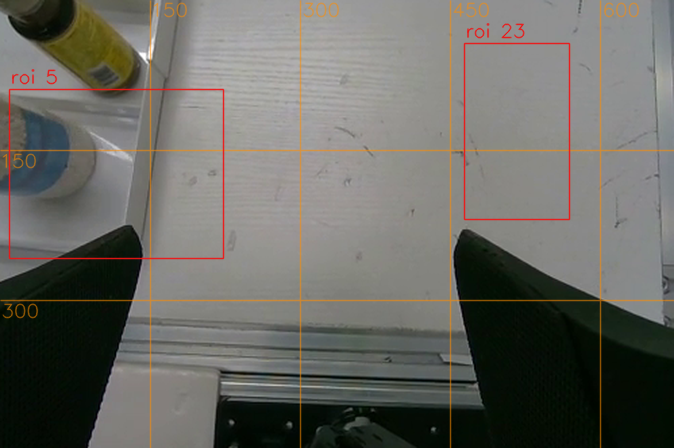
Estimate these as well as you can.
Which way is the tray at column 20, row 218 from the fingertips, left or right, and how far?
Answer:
Left 211 millimeters
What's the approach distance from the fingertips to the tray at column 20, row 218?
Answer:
139 millimeters
